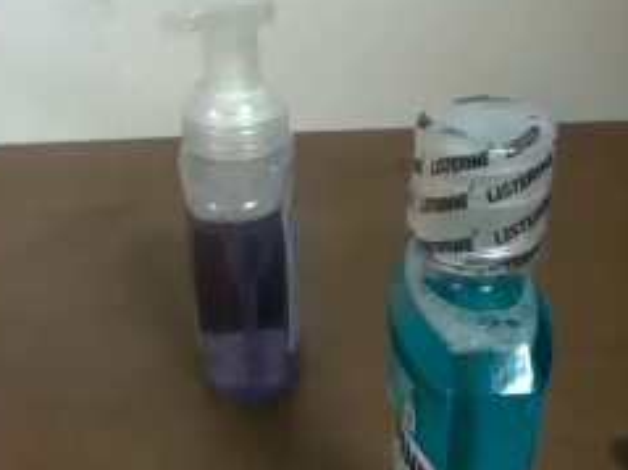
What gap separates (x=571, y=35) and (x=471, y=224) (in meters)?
0.48

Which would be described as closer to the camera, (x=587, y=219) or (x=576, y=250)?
(x=576, y=250)

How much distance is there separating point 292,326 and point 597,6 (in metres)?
0.38

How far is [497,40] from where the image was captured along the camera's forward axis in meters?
0.61

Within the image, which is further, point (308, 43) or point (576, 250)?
point (308, 43)

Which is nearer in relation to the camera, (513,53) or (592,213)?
(592,213)

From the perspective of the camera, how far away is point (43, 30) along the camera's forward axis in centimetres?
58.5

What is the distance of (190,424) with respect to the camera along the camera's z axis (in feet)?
1.18

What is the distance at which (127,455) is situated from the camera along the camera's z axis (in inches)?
13.56

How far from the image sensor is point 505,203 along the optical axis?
0.18 meters

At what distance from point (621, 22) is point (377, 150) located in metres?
0.20

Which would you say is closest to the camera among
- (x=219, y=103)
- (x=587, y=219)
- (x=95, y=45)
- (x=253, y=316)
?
(x=219, y=103)

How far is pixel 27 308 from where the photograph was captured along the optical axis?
43.7cm

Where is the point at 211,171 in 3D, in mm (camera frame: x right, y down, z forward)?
(-38, -24, 321)

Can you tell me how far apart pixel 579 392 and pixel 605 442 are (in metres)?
0.03

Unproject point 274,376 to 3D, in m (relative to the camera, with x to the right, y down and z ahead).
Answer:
(-0.017, 0.061, 0.370)

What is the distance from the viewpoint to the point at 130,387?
1.249 feet

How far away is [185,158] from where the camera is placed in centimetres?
32.8

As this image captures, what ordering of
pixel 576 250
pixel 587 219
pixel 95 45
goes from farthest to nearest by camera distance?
pixel 95 45, pixel 587 219, pixel 576 250

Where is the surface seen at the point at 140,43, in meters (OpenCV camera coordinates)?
(-0.120, -0.134, 0.595)

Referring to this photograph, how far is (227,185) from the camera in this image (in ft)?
1.06

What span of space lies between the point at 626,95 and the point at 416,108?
16.2cm

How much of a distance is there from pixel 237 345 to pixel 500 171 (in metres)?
0.21
